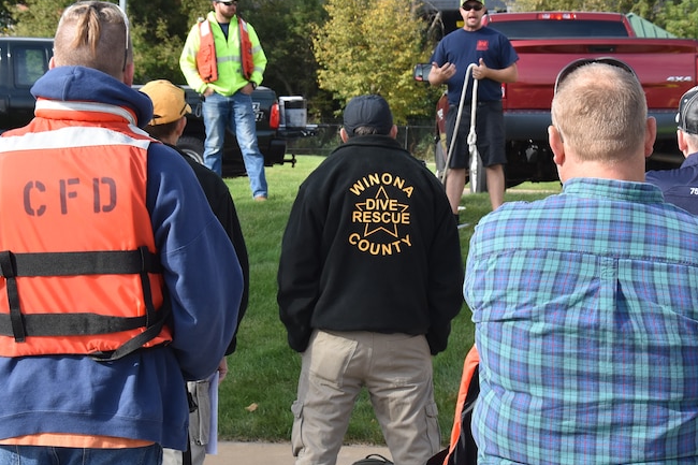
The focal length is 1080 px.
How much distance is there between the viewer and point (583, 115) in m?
2.32

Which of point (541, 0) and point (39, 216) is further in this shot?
point (541, 0)

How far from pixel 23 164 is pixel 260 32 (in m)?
38.7

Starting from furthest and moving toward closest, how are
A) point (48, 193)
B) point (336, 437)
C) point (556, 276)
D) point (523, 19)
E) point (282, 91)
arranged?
point (282, 91) → point (523, 19) → point (336, 437) → point (48, 193) → point (556, 276)

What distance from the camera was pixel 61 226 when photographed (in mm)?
2744

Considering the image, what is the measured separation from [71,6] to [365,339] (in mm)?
1799

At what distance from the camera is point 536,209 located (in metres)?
2.32

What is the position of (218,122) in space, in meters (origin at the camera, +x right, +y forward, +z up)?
(-1.19, 9.90, 1.00)

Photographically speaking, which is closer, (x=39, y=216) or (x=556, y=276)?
(x=556, y=276)

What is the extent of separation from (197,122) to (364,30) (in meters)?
24.0

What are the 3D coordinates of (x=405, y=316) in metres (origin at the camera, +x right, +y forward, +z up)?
(0.22, 4.24, -0.33)

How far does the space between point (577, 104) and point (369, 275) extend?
2004 millimetres

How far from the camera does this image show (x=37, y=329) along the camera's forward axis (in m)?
2.76

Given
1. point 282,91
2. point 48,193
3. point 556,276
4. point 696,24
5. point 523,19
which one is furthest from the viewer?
point 282,91

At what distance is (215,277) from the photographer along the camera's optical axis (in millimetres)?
2827

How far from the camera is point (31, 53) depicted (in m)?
13.8

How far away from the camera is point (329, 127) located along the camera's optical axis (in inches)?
1184

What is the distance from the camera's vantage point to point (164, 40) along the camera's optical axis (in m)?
40.6

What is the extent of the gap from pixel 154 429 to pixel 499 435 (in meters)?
0.93

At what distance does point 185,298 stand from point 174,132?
1.59 m

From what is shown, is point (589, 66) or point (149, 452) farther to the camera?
point (149, 452)

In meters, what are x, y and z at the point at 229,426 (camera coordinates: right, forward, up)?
(-0.67, 6.19, -1.09)

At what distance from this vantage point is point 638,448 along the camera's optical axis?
2.16 meters
